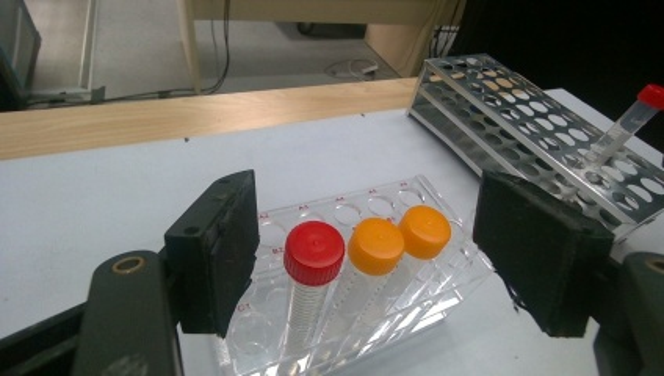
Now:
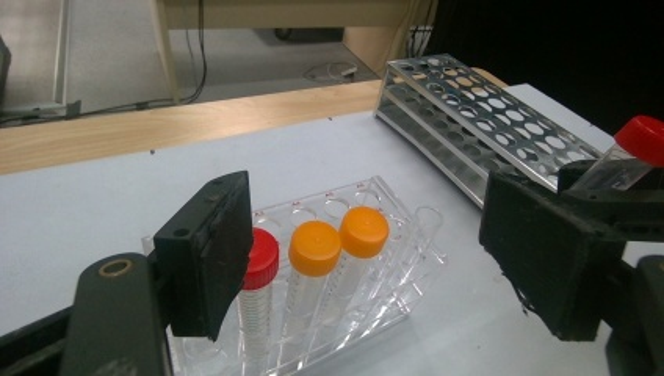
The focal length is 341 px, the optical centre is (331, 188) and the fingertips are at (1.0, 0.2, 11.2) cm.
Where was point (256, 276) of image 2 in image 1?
[321, 272]
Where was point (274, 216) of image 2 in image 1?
[318, 211]
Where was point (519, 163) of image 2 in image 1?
[563, 169]
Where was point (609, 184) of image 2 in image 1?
out of view
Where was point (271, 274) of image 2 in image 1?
[336, 271]
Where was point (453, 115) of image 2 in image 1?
[493, 116]
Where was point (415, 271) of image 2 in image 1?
[460, 275]
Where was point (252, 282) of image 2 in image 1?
[315, 278]
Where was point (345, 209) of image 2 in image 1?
[389, 207]
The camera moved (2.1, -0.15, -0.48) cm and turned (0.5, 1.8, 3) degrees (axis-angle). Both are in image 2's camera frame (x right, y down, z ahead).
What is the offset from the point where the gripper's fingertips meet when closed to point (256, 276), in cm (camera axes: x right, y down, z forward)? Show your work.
In image 1: (321, 272)
Lens distortion: small
With the camera's turn undone = (321, 272) rotated by (-0.5, -1.8, -3) degrees = (315, 276)
Parallax in x = 315 - 256 = 59 px
Pixels from centre = 315 - 331 = -16 px
Depth = (focal length * move right - pixels from centre * move ahead) / parallax = (341 * 2.1 - (-16) * (-0.48)) / 59 = (716.1 - 7.68) / 59 = 708.42 / 59 = 12.0 cm
Right of the camera = (x - centre x) * depth / focal length = (256 - 331) * 12.0 / 341 = -2.6 cm
Down from the camera = (y - centre y) * depth / focal length = (276 - 188) * 12.0 / 341 = 3.1 cm
From the fingertips = (right, down, depth) - fingertips = (-2.6, 3.1, 12.0) - (1.0, 0.2, 11.2) = (-3.6, 2.9, 0.8) cm
Would the fingertips close on that exact spot? no
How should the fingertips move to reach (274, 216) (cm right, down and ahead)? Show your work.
In image 1: (318, 211)
Lens distortion: small
With the camera's turn undone = (318, 211) rotated by (-0.5, -1.8, -3) degrees = (309, 215)
Parallax in x = 309 - 274 = 35 px
Pixels from centre = 309 - 331 = -22 px
Depth = (focal length * move right - pixels from centre * move ahead) / parallax = (341 * 2.1 - (-22) * (-0.48)) / 35 = (716.1 - 10.56) / 35 = 705.54 / 35 = 20.2 cm
Right of the camera = (x - centre x) * depth / focal length = (274 - 331) * 20.2 / 341 = -3.4 cm
Down from the camera = (y - centre y) * depth / focal length = (216 - 188) * 20.2 / 341 = 1.7 cm
From the fingertips = (right, down, depth) - fingertips = (-3.4, 1.7, 20.2) - (1.0, 0.2, 11.2) = (-4.4, 1.5, 9.0) cm
Would the fingertips close on that exact spot? no
